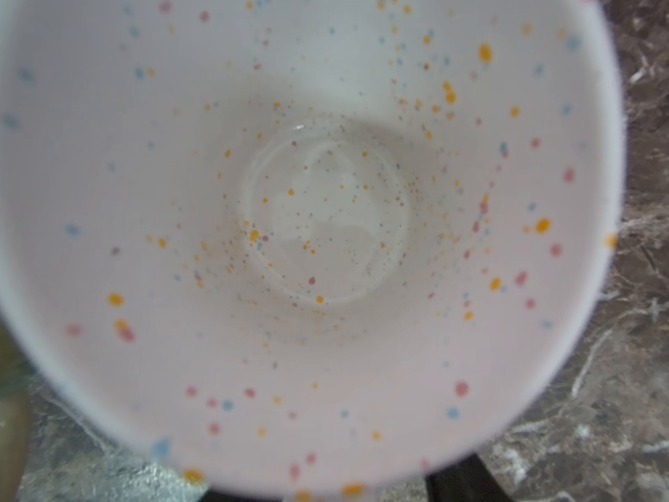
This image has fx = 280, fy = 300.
(1) Is the surface at (352, 235) at a shallower depth than the surface at (453, 472)? Write 1 for yes and 0 for no.
Solution: 0
(2) What's the range from the camera to the surface at (645, 256)?
Solution: 14.7cm
(3) Estimate the distance that separates the surface at (348, 275) and the surface at (21, 463).
Solution: 17.0cm
(4) how far away is the surface at (348, 275) from the camera in this shot
Solution: 12.6cm
(5) Please report the distance between the lens and the surface at (575, 440).
Solution: 14.9cm
(6) Now find how far the surface at (645, 256) is from the surface at (453, 472).
Solution: 17.5cm
